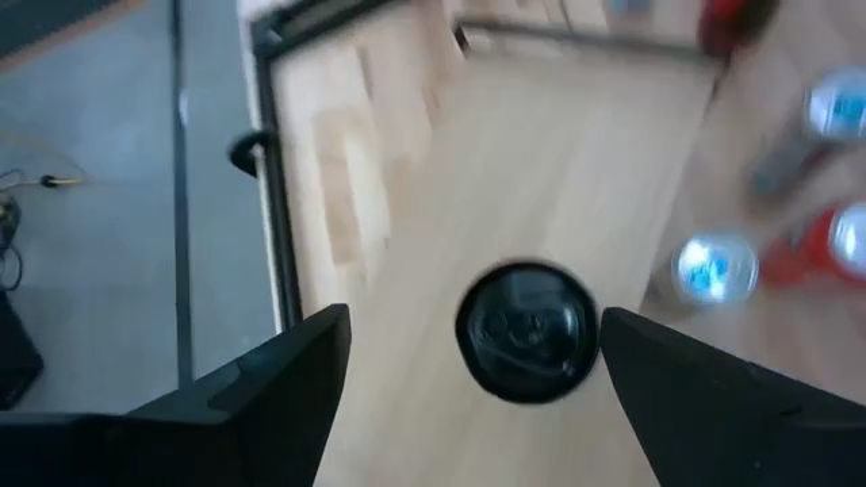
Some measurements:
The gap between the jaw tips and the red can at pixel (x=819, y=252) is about 31.8 cm.
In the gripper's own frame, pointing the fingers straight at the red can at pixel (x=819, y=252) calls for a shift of 25.4 cm to the right and 5.0 cm down.
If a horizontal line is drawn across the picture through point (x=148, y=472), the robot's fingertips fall above it.
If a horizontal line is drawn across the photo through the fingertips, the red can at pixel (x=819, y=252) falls above it.
